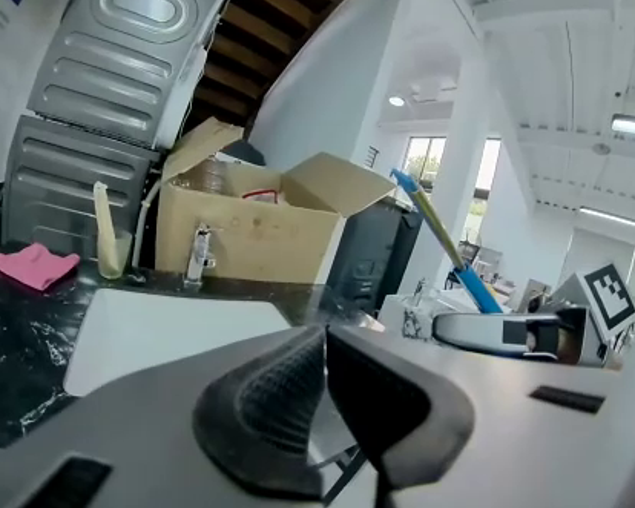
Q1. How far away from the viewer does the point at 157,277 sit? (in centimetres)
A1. 51.9

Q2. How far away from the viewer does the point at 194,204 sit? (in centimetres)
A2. 53.5

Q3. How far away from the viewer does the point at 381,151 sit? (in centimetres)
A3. 508.2

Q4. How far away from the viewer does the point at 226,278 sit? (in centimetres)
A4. 66.6

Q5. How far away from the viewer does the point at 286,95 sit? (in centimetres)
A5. 167.6

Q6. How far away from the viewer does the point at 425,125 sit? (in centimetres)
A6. 444.5

